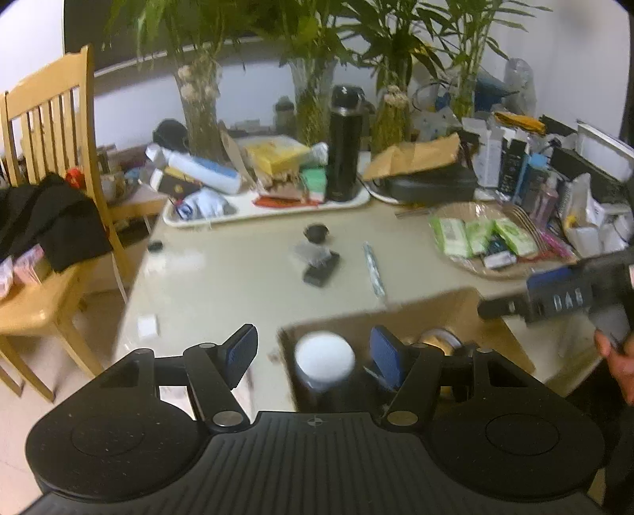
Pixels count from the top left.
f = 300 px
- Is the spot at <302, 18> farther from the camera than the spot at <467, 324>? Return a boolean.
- True
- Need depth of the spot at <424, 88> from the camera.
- In camera coordinates, the spot at <424, 88> has a depth of 103.2 centimeters.
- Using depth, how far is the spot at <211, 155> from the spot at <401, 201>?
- Between the spot at <211, 155> and the spot at <401, 201>, the distance is 43.7 centimeters.
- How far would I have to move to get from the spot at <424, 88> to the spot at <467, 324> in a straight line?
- In the real scene, the spot at <424, 88> and the spot at <467, 324> are separated by 112.3 centimeters, point to point.
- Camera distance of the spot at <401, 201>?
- The spot at <401, 201> is at a depth of 57.9 centimeters.
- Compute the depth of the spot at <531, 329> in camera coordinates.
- The depth at the spot at <531, 329> is 35.1 centimeters.
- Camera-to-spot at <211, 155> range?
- The spot at <211, 155> has a depth from the camera of 61.7 centimeters.
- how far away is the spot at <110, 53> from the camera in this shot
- Looking through the camera, the spot at <110, 53> is about 68.0 centimeters away.
